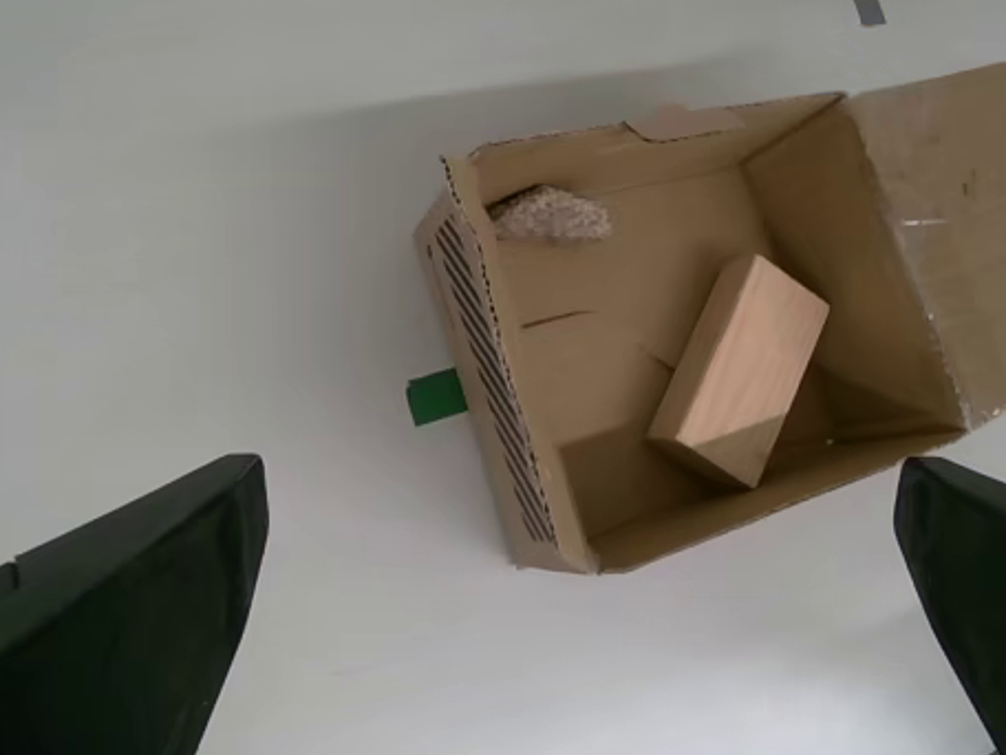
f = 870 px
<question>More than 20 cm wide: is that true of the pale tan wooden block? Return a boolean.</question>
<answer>False</answer>
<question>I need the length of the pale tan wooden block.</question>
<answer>About 12.8 cm.</answer>
